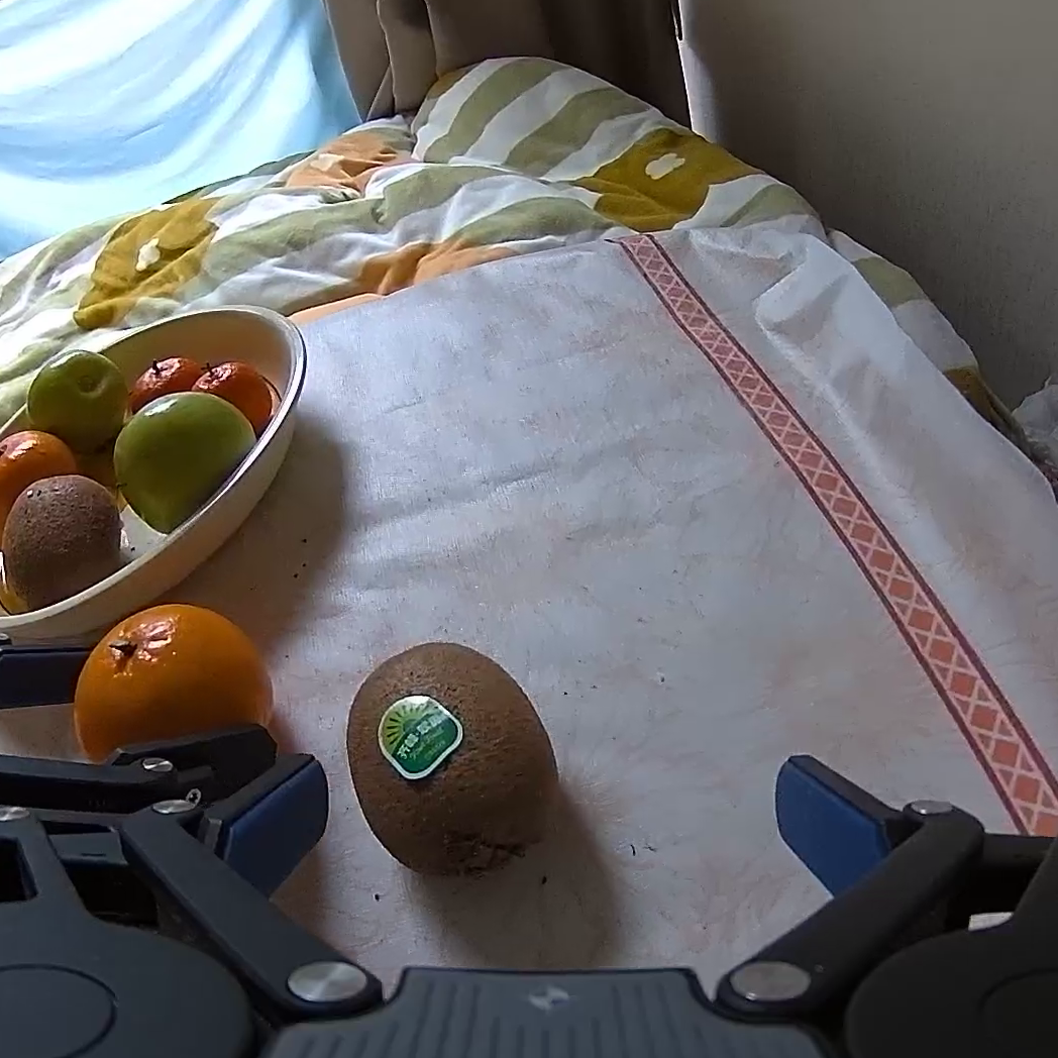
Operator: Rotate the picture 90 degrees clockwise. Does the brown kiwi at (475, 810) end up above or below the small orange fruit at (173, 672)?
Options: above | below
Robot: below
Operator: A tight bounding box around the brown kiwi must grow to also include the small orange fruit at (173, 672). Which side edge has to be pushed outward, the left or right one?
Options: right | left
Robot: left
